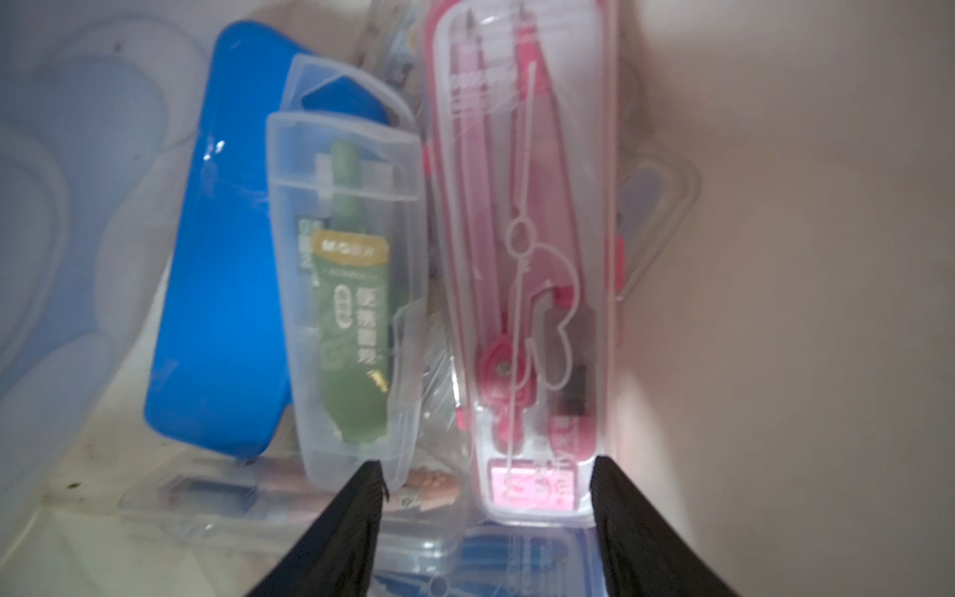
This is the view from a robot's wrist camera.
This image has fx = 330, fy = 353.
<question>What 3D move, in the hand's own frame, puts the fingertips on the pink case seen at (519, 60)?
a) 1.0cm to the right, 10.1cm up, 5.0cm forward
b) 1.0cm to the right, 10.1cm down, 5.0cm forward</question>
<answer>a</answer>
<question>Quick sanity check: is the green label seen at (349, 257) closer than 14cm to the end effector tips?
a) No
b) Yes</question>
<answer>b</answer>
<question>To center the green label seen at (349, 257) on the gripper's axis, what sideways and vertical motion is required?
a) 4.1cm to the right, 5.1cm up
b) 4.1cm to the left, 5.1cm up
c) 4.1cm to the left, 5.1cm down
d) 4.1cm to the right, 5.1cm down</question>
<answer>b</answer>
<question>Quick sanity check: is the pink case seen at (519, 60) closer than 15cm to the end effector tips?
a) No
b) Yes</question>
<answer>b</answer>
